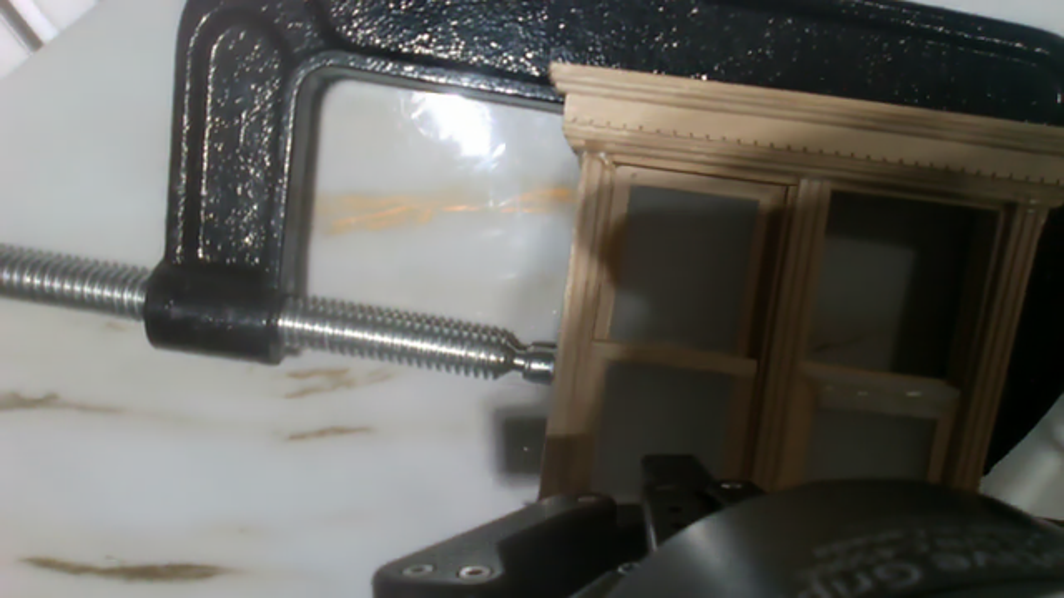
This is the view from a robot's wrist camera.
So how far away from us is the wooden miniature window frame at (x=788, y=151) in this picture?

21.4 cm

